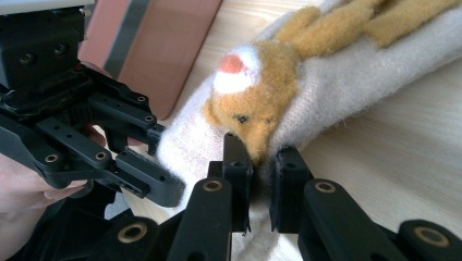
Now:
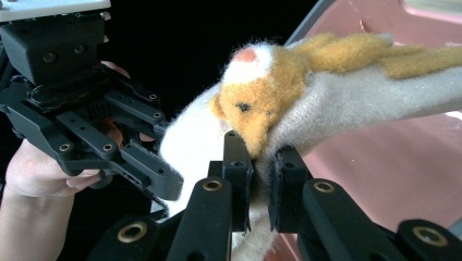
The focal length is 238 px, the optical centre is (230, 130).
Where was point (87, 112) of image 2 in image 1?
moved
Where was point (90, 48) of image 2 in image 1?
moved
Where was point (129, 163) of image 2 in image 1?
moved
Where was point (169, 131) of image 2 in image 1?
moved
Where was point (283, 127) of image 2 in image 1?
moved
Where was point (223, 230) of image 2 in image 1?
on the gripper
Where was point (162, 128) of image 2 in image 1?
moved
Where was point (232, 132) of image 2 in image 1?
moved
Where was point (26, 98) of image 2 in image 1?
moved
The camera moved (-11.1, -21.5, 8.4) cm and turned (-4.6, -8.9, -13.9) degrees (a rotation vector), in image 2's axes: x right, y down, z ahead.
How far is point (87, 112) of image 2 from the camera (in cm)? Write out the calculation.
Match in image 1: it moved, so can't triangulate
Depth ≈ 17.5 cm
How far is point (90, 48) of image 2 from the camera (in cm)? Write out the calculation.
Match in image 1: it moved, so can't triangulate
Depth ≈ 17.1 cm
